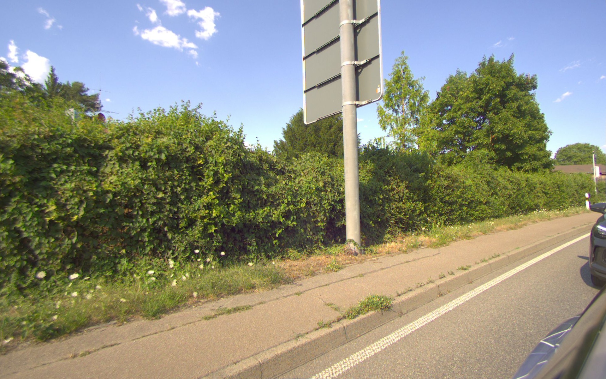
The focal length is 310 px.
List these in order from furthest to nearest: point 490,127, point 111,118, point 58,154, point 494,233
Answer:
point 490,127
point 494,233
point 111,118
point 58,154

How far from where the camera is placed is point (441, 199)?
9855mm

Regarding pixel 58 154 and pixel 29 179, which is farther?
pixel 58 154

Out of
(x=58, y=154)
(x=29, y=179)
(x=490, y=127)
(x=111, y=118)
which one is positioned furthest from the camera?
(x=490, y=127)

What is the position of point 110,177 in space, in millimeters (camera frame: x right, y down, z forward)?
(-2565, -105, 4276)

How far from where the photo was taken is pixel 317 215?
6.46m

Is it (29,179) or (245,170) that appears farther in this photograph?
(245,170)

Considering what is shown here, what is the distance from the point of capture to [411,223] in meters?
8.62

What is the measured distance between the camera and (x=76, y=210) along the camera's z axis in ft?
12.8

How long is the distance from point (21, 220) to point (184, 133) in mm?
2305

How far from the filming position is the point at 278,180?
6.31 meters

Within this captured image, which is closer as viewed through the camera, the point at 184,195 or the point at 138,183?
the point at 138,183

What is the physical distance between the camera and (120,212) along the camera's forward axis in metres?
4.23

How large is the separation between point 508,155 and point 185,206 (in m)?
25.9

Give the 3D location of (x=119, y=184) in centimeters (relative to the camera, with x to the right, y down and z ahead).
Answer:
(-244, -2, 427)

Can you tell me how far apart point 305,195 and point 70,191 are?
3.78 m

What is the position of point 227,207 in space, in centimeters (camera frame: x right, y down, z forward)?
(-118, 34, 520)

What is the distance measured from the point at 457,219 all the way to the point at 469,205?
1722 mm

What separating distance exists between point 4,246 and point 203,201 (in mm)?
2338

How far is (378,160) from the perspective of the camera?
8734 mm

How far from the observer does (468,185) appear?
1127cm

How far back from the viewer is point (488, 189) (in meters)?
12.4

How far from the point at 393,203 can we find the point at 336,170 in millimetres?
1836
